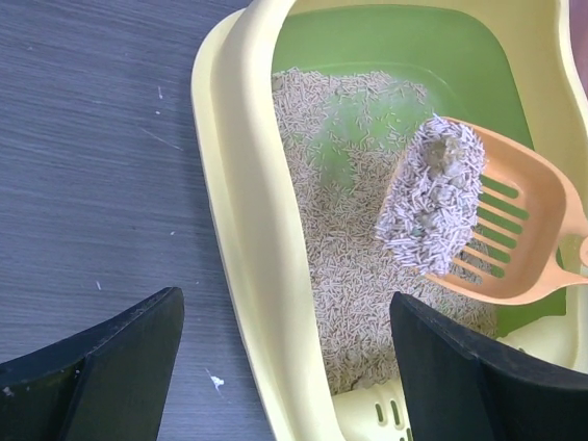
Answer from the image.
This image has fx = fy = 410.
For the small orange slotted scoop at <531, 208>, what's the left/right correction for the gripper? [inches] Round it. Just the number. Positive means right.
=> 6
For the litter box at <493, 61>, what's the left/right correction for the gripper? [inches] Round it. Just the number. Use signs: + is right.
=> 7
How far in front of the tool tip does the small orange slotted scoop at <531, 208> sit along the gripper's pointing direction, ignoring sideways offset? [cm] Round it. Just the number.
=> 10
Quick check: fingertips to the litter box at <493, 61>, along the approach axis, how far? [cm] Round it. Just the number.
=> 25
